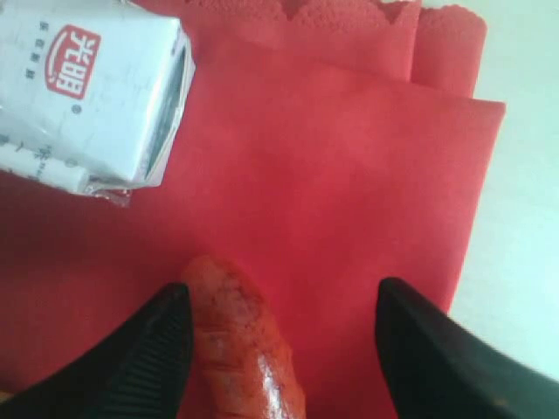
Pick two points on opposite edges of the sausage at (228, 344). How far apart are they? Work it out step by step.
Real size ≈ 2.6 cm
Edges: (197, 353), (278, 331)
Size in the image = √((278 - 197)² + (353 - 331)²) = 84 px
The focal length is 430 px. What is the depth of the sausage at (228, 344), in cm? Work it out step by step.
Depth = focal length · real size / size in the image = 430 · 2.6 / 84 = 13.3 cm
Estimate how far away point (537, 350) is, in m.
0.17
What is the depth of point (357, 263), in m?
0.15
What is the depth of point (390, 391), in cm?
10.9
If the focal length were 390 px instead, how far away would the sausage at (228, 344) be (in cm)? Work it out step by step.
Depth = focal length · real size / size in the image = 390 · 2.6 / 84 = 12.1 cm
